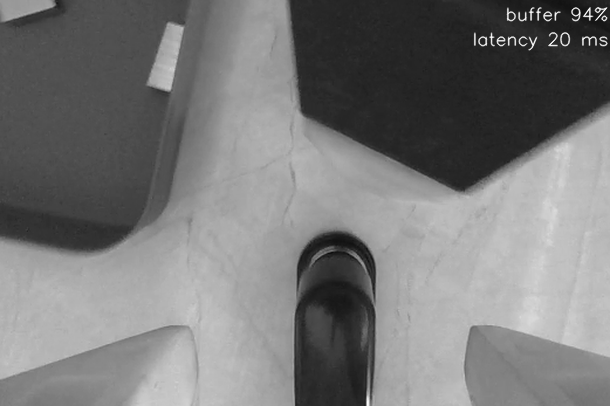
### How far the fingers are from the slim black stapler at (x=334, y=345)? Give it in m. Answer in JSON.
{"value_m": 0.066}

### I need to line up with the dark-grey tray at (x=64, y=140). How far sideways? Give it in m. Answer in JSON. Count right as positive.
{"right_m": -0.126}

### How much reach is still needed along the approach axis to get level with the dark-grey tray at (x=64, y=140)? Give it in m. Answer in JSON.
{"value_m": 0.137}

